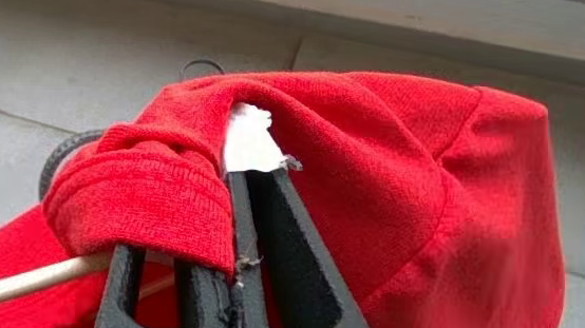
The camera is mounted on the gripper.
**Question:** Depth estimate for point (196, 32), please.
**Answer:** 42.5 inches

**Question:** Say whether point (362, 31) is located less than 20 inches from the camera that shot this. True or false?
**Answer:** False

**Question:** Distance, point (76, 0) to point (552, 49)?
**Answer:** 28.5 inches

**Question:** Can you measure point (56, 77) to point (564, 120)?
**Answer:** 29.6 inches

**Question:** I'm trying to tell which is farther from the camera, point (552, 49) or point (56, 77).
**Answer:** Point (56, 77)

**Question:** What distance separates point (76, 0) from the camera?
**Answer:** 44.3 inches

